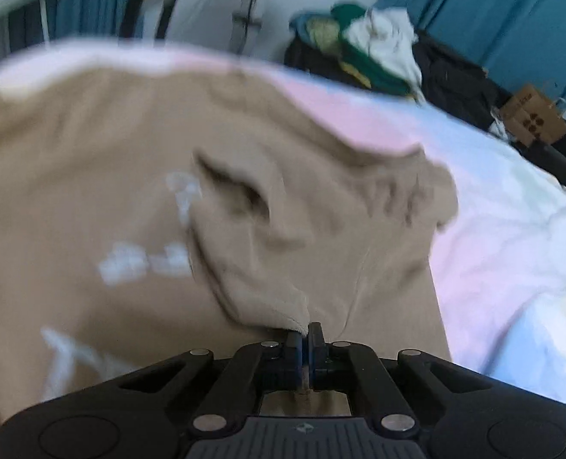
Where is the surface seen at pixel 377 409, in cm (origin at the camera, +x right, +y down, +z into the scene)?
(2.1, 4.1, 6.2)

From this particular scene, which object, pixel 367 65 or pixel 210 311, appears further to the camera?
pixel 367 65

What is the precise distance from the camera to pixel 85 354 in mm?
134

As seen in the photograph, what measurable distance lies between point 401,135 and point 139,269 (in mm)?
346

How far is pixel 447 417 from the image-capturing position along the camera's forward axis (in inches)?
2.13

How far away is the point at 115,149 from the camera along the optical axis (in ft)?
0.727

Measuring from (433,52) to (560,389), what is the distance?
1.120 m

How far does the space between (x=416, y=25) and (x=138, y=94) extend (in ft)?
4.659

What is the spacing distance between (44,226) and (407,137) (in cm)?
40.1

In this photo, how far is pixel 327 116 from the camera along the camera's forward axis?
0.370 meters

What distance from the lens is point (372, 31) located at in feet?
3.020

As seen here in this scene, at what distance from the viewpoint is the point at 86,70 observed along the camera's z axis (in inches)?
9.17

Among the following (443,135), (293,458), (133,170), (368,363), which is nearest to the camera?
(293,458)

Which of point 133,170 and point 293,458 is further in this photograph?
point 133,170

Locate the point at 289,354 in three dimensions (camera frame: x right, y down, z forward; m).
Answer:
(0.002, 0.044, 0.107)

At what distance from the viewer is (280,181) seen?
0.223 m

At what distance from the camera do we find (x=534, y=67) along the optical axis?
1.130m

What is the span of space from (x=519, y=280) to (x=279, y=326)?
12.38 inches

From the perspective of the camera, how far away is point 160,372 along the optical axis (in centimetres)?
8.2

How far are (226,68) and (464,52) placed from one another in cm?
145.6

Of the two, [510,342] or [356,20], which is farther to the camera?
[356,20]

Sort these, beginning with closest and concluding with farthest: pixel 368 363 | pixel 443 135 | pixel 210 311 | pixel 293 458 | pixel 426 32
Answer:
pixel 293 458
pixel 368 363
pixel 210 311
pixel 443 135
pixel 426 32

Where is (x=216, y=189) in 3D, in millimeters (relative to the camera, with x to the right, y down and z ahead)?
(-46, -28, 216)
